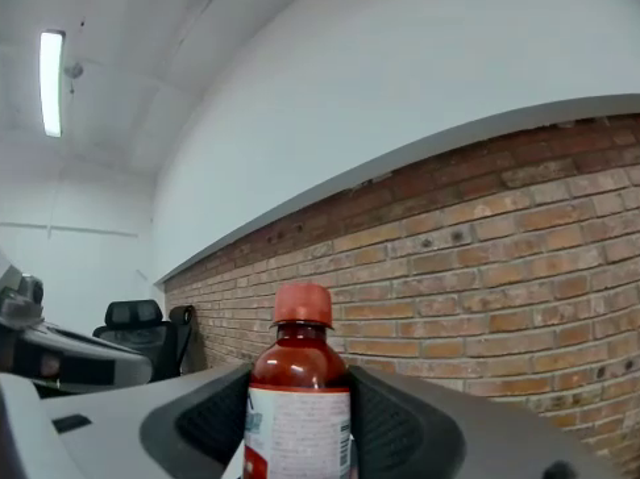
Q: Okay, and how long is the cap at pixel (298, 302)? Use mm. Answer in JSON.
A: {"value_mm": 28}
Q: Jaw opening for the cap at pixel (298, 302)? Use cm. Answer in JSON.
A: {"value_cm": 1.8}
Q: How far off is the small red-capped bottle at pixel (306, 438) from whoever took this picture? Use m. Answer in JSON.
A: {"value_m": 0.064}
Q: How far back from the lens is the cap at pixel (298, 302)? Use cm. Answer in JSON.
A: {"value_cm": 9.4}
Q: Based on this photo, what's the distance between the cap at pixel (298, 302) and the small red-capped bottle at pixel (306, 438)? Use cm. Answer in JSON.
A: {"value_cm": 5.9}
